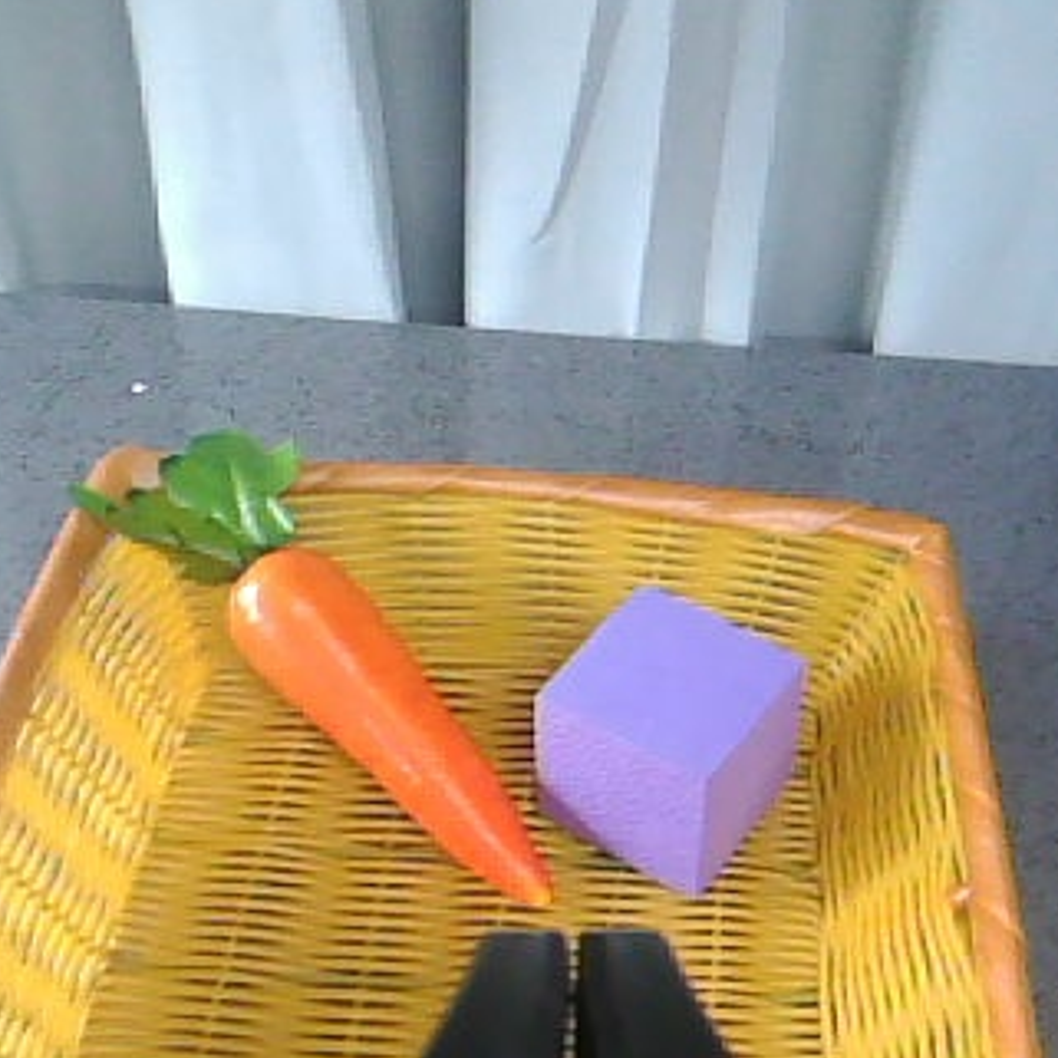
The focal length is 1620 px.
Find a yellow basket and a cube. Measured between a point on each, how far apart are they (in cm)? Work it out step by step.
Yellow basket: at (173, 947), depth ≈ 48.2 cm
Cube: at (670, 716), depth ≈ 47.5 cm
Difference in the image plane ≈ 16.2 cm
Depth difference = 48.2 - 47.5 = 0.7 cm
Distance = √(difference in the image plane² + depth difference²) = √(16.2² + 0.7²) = 16.2 cm
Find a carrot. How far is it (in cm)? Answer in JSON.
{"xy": [311, 634], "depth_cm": 50.0}
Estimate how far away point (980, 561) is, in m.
0.633
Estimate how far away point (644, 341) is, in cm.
72.0
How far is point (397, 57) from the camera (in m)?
0.647
